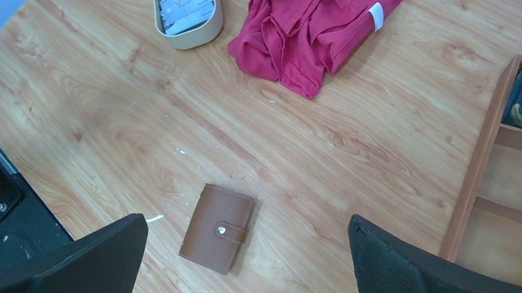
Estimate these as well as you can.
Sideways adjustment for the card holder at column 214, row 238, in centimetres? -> Left: 5.0 centimetres.
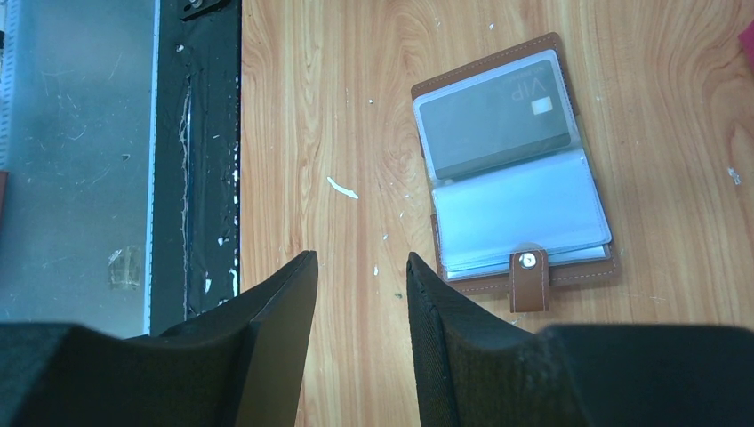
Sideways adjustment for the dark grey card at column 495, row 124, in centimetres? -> Right: 8.3 centimetres.
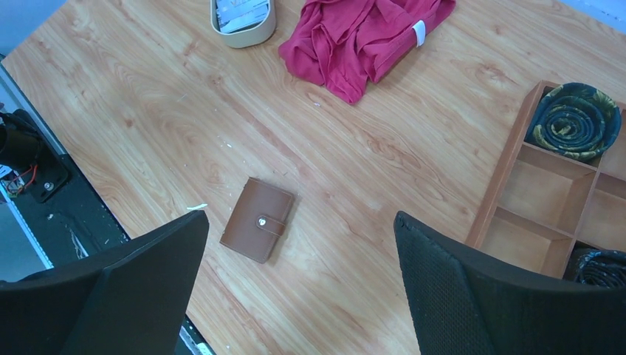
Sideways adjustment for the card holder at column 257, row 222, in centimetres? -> Left: 6.7 centimetres.
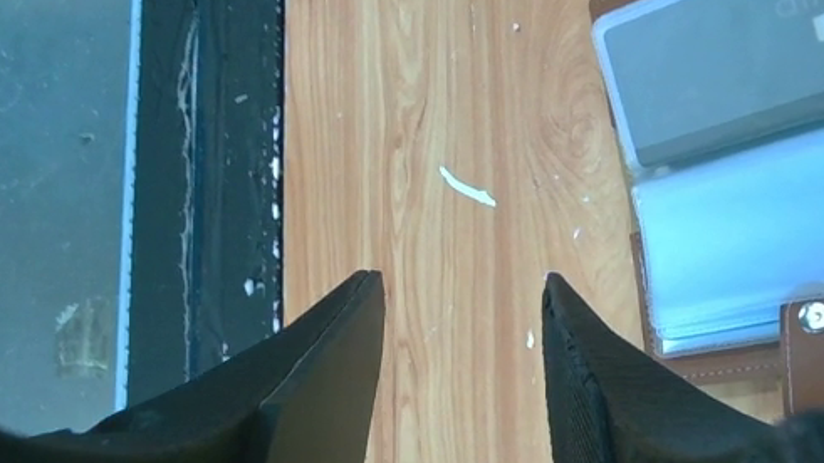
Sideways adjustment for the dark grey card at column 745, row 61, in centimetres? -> Right: 9.4 centimetres.
